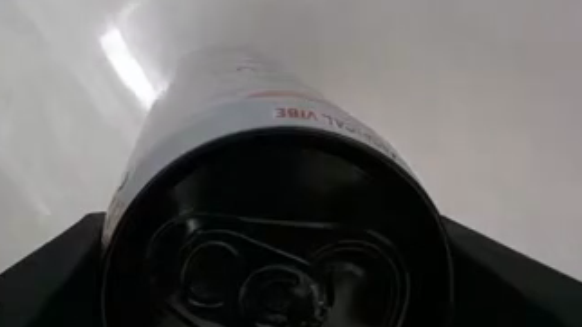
the can at (277, 288) from gripper fingertips (inches)	1.0
